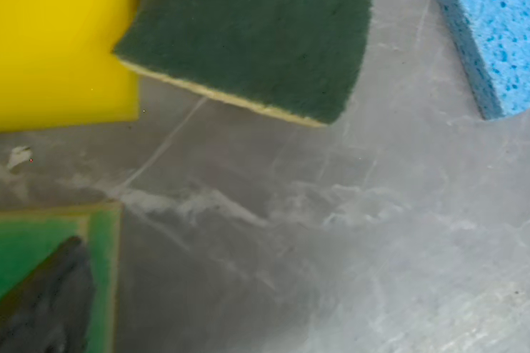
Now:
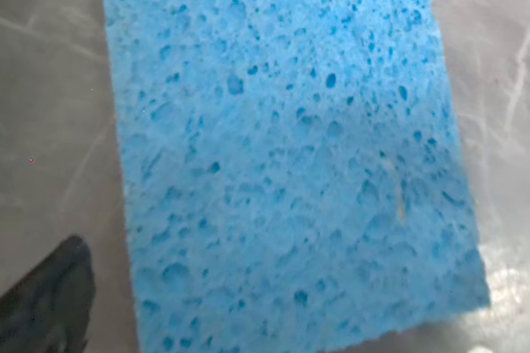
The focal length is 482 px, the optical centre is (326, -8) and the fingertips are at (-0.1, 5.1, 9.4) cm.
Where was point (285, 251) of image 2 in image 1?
out of view
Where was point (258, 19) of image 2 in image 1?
out of view
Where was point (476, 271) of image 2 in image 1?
out of view
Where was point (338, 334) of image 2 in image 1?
out of view
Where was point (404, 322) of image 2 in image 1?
out of view
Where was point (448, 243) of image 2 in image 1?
out of view
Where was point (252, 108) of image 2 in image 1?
out of view
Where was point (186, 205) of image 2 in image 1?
[497, 23]
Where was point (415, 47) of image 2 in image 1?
out of view
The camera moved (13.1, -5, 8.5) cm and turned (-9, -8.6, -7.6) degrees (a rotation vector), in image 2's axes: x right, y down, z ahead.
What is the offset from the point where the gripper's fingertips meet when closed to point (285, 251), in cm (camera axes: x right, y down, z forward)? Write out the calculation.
Match in image 1: out of view, so can't triangulate
Depth ≈ 10.7 cm
Right of the camera ≈ -0.9 cm
Down from the camera ≈ 5.4 cm
Offset = (right, down, depth) - fingertips = (-0.9, 5.4, 10.7) - (-0.1, 5.1, 9.4) = (-0.8, 0.3, 1.3) cm
Would the fingertips close on that exact spot? maybe
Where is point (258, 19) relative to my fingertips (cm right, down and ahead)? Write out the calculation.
Match in image 1: out of view, so can't triangulate
Depth ≈ 11.3 cm
Right of the camera = (x - centre x) * depth / focal length = (258 - 326) * 11.3 / 482 = -1.6 cm
Down from the camera = (y - centre y) * depth / focal length = (19 - (-8)) * 11.3 / 482 = 0.6 cm
Offset = (right, down, depth) - fingertips = (-1.6, 0.6, 11.3) - (-0.1, 5.1, 9.4) = (-1.5, -4.5, 1.9) cm
Would the fingertips close on that exact spot? no
